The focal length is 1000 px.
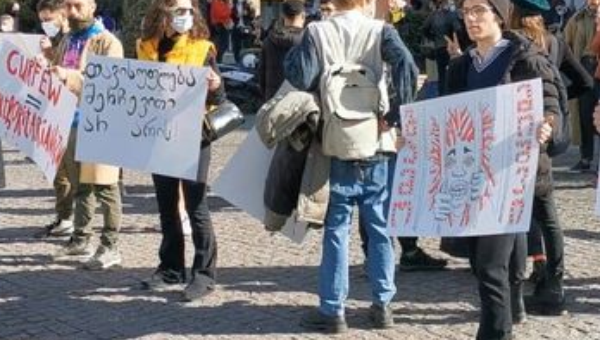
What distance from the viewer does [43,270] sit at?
23.9 feet

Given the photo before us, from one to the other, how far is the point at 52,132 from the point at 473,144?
11.6 ft

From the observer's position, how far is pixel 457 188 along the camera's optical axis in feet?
15.7

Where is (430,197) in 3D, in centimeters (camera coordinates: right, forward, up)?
(64, 493, -14)

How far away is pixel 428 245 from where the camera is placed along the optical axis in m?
7.68

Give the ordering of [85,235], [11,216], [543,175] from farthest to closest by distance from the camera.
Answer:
[11,216], [85,235], [543,175]

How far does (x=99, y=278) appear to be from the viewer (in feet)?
22.9

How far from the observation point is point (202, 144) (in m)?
6.31

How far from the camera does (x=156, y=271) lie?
22.2 feet

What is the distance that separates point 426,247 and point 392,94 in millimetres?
2521

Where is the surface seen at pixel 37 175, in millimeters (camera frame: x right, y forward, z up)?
(-3032, 11781, -60)

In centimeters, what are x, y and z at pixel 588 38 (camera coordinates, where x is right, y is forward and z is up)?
(311, 1069, 141)

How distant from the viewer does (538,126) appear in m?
4.48

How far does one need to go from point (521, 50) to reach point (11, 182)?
25.9 feet

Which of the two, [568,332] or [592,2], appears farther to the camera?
[592,2]

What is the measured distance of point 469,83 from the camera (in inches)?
190

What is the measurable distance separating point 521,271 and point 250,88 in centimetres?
1266

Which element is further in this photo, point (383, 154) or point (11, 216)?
point (11, 216)

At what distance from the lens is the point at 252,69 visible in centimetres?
1809

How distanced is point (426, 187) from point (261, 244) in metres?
3.14

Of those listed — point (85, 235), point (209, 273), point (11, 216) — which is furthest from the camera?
point (11, 216)

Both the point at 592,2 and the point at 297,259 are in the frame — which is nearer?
the point at 297,259

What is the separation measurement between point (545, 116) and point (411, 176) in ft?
2.55
